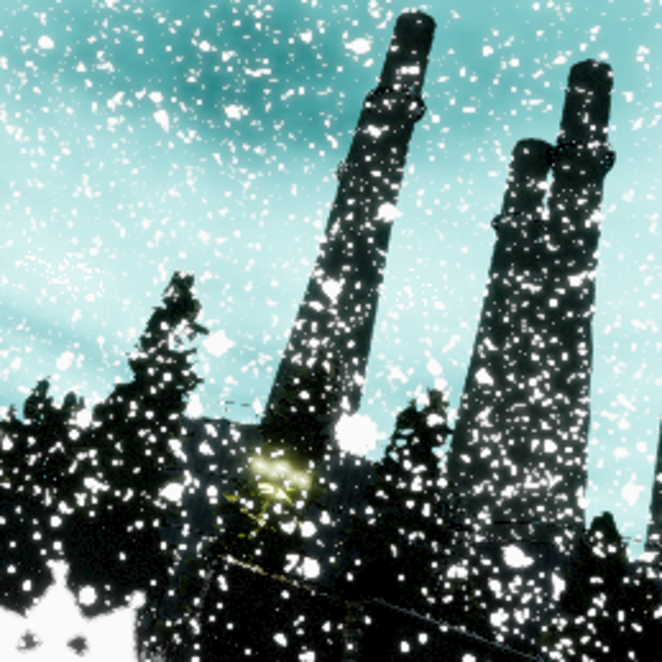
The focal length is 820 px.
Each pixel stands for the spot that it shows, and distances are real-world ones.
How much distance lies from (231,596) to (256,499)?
755 centimetres

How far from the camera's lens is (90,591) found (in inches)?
292

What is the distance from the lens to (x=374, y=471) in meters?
46.7

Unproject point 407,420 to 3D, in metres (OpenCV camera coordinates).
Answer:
(3.21, 4.14, 43.33)

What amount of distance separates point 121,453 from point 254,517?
346 inches

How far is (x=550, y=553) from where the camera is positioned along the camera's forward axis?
52.7m

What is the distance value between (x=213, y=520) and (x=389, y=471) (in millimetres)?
10007

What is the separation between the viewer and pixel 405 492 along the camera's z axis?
139ft

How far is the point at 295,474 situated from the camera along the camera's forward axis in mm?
38206

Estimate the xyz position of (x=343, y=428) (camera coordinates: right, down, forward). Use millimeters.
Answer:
(5, 319, 2991)

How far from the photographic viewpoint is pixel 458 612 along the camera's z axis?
42441mm

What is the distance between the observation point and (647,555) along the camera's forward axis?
1482cm

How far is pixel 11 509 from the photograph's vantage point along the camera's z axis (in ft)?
94.4

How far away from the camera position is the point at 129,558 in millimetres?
31033

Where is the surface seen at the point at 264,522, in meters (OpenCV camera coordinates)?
(-3.44, 8.26, 37.92)
